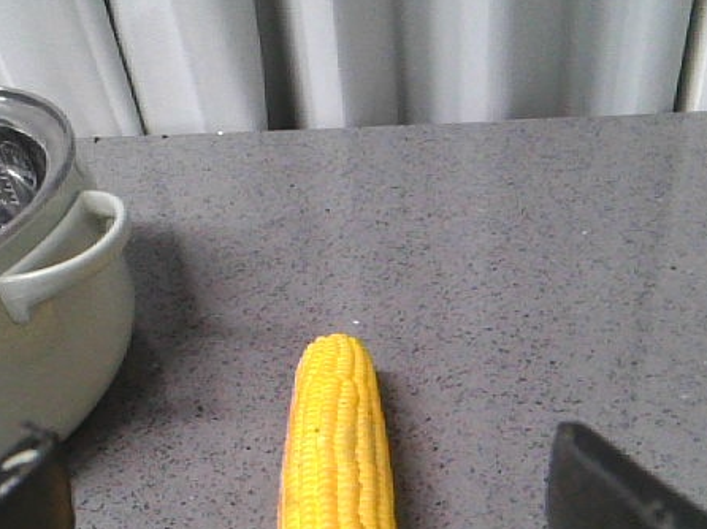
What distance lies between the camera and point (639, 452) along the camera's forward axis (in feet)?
1.23

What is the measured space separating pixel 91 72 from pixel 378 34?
0.25 m

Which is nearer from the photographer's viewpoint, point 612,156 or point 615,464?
point 615,464

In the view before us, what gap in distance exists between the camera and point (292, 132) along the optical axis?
669 mm

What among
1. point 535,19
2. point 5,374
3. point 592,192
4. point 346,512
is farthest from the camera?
point 535,19

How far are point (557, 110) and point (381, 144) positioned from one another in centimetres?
15.9

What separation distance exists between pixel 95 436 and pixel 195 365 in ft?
0.22

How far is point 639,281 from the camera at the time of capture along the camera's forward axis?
473 millimetres

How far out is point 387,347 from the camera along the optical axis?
44.4 cm

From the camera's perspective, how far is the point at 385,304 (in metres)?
0.47

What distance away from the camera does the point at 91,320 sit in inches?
14.74

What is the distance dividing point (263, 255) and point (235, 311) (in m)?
0.06

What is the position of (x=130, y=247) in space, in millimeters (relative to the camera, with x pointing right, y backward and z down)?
(-160, -547, -12)

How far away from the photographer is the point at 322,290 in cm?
49.0

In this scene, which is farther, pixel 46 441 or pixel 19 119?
pixel 19 119

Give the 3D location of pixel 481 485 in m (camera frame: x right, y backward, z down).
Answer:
(0.059, -0.365, 0.103)

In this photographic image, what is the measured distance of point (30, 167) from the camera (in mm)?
430

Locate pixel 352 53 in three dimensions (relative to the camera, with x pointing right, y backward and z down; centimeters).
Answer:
(-0.1, -63.0, -17.1)

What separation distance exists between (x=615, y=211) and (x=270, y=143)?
0.28m

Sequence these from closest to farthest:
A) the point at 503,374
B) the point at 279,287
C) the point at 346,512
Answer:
the point at 346,512, the point at 503,374, the point at 279,287

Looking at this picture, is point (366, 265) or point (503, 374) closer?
point (503, 374)

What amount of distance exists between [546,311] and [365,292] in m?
0.11

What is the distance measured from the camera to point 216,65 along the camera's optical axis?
63.9 centimetres
